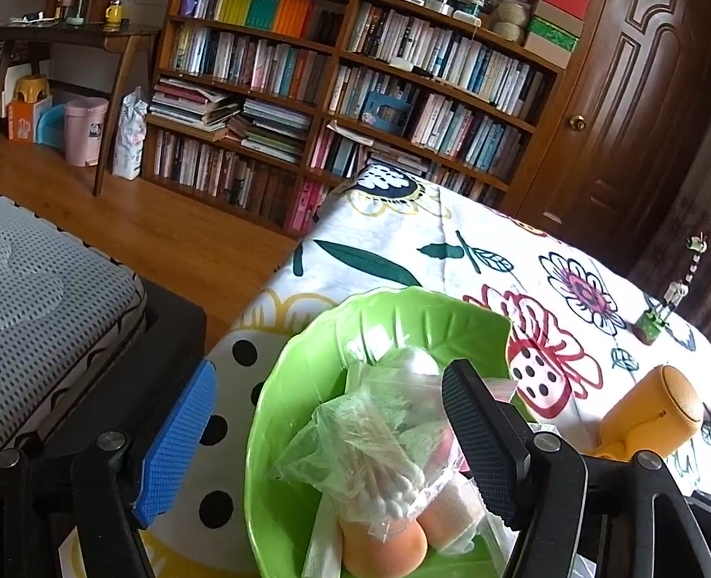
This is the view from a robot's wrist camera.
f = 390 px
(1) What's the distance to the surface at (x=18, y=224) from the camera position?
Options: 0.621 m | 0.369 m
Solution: 0.621 m
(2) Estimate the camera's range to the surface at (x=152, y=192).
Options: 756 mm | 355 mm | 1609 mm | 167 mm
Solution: 1609 mm
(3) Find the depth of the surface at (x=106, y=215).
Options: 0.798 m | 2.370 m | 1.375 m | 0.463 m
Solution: 1.375 m
